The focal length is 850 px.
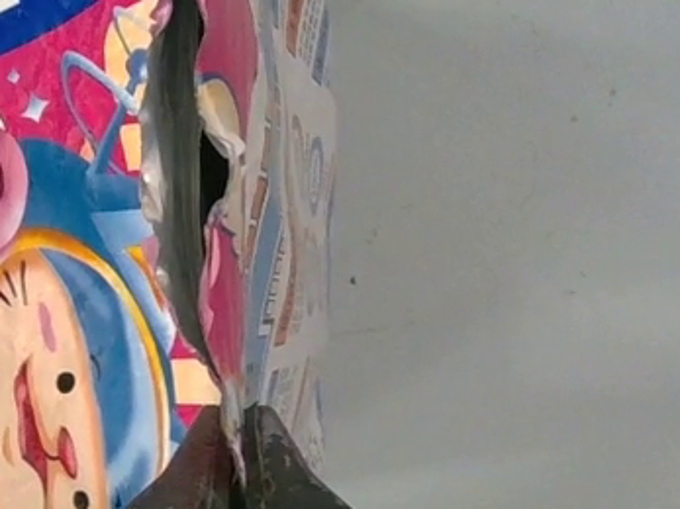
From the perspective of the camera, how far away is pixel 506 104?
1.677ft

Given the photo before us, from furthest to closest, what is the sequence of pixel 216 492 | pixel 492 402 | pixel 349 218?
pixel 492 402 → pixel 349 218 → pixel 216 492

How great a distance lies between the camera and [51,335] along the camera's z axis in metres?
0.185

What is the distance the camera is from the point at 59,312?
183mm

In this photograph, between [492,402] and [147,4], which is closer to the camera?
[147,4]

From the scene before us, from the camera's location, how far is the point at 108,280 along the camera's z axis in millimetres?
173

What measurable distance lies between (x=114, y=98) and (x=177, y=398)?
0.060 m

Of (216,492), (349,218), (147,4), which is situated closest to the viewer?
(216,492)

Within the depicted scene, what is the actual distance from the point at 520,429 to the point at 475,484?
45mm

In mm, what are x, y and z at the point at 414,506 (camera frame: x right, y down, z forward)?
(42, 146, 486)

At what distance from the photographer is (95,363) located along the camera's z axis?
0.176 metres

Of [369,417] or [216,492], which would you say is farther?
[369,417]

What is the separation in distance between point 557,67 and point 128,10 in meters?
0.409

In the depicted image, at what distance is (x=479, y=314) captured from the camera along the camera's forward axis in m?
0.505

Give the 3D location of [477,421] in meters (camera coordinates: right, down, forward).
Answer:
(0.080, 0.100, 0.506)

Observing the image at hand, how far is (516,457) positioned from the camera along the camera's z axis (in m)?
0.521

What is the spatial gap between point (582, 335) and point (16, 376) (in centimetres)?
41.9

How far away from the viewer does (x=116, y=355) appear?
0.565 feet

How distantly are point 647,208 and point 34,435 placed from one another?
468 mm

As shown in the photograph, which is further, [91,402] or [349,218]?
[349,218]

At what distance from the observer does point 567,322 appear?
1.766 feet

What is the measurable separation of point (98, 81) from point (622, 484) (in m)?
0.495

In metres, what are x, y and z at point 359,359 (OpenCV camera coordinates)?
(0.010, 0.058, 0.466)
